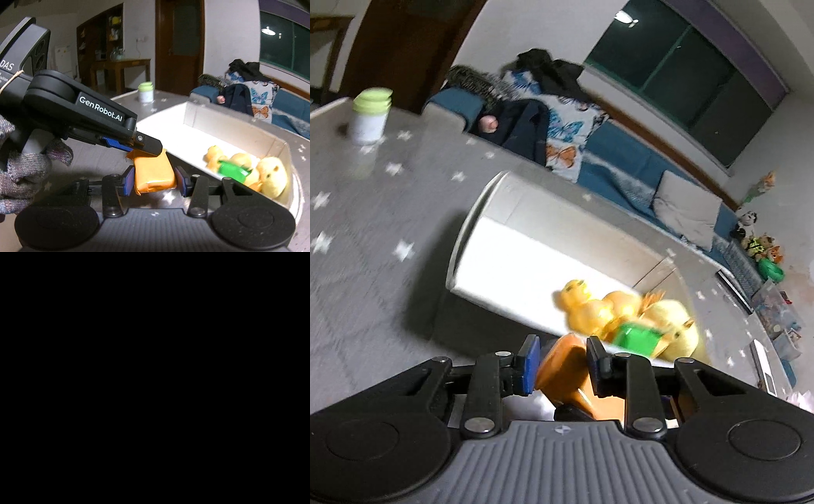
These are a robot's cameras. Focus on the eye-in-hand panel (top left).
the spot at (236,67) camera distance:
139 cm.
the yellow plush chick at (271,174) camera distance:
15 cm.
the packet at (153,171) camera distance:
13 cm.
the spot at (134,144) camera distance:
14 cm.
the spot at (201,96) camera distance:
120 cm.
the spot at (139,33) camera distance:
216 cm.
